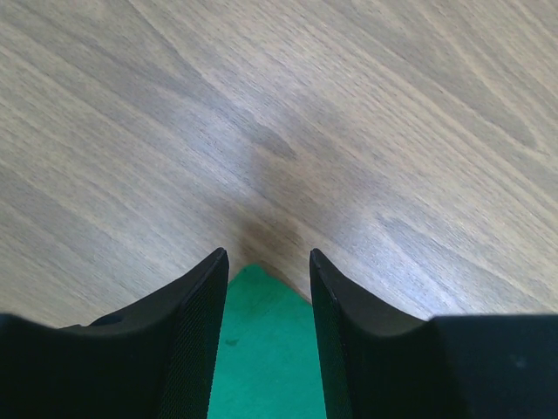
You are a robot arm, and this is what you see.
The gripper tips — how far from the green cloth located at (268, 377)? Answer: Distance is 74 mm.
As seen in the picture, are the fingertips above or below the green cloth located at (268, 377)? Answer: In the picture, the fingertips are above the green cloth located at (268, 377).
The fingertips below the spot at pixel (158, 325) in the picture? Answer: No.
